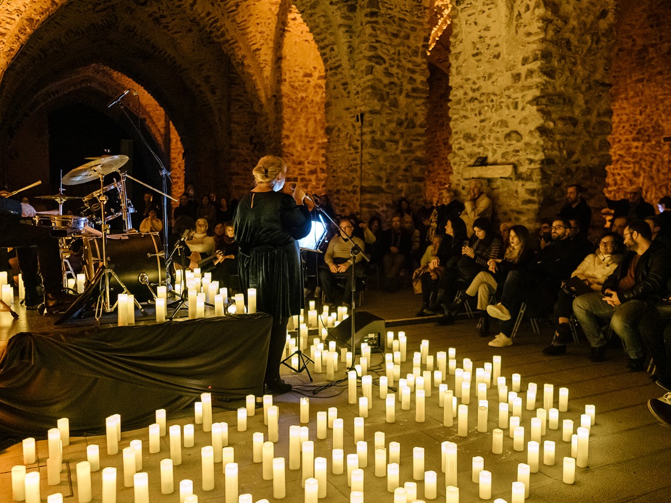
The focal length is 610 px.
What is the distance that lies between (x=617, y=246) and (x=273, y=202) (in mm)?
3264

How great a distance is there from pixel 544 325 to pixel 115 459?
4.75 m

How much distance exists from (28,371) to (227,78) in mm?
13342

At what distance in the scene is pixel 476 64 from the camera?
26.5 feet

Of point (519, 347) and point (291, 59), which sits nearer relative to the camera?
point (519, 347)

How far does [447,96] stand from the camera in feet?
58.0

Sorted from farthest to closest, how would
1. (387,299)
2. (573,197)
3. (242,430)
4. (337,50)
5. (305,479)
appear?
(337,50), (387,299), (573,197), (242,430), (305,479)

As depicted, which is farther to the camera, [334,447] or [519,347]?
[519,347]

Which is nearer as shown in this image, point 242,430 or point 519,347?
point 242,430

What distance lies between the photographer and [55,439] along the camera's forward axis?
125 inches

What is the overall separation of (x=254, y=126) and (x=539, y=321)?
1044cm

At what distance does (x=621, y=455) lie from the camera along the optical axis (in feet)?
11.1

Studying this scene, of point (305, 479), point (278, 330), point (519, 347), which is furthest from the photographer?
point (519, 347)

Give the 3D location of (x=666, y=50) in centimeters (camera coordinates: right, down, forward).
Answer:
(701, -427, 1278)

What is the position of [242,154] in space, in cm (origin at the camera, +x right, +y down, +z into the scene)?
(-236, -248, 1564)

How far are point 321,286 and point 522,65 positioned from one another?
3.65m

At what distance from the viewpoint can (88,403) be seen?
154 inches

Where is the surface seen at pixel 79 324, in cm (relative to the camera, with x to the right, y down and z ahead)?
(-177, 51, 430)

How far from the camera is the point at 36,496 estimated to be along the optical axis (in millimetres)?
2770

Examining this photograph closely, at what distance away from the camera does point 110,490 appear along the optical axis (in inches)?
110

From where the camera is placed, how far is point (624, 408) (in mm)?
4119

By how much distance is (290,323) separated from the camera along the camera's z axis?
6253 millimetres

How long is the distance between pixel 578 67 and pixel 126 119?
20025 mm
